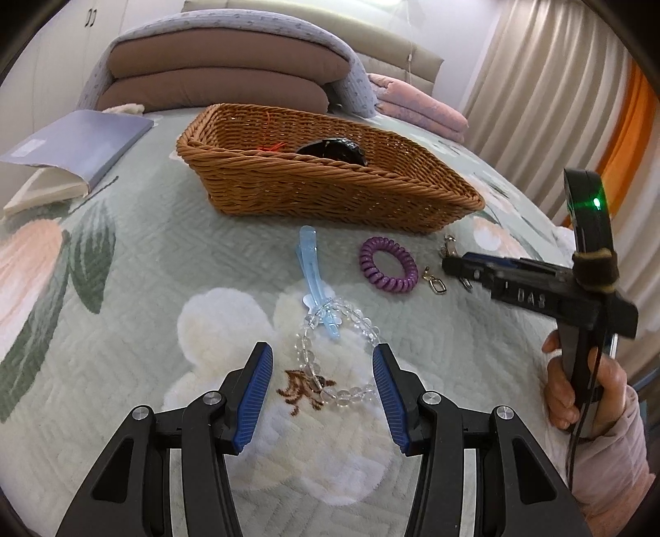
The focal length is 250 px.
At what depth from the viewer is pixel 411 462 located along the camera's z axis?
104mm

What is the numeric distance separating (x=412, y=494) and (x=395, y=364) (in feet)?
0.254

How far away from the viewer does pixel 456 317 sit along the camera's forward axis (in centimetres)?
18.5

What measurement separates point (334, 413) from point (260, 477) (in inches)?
1.92

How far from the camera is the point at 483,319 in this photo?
0.192 m

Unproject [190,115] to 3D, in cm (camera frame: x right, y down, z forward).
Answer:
(-28.1, -34.9, 39.3)

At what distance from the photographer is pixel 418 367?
147mm

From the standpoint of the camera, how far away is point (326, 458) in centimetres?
9.9

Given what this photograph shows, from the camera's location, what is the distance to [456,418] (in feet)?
0.206

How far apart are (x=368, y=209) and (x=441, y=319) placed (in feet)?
0.359

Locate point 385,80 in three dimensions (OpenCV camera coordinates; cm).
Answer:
(31.8, -106.8, 100.8)

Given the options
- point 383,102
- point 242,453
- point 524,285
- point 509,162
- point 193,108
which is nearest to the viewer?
point 242,453

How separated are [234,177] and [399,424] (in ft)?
0.528

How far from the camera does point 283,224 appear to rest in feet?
0.662

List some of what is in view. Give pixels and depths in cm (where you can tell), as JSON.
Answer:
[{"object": "light blue hair clip", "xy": [312, 272], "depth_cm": 16.6}, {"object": "clear bead bracelet", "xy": [334, 351]}, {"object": "pink sleeve", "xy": [616, 464]}, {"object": "grey-blue book", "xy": [79, 145]}]

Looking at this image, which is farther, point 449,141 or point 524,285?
point 449,141

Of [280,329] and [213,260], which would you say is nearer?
[280,329]

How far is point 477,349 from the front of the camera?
0.167m
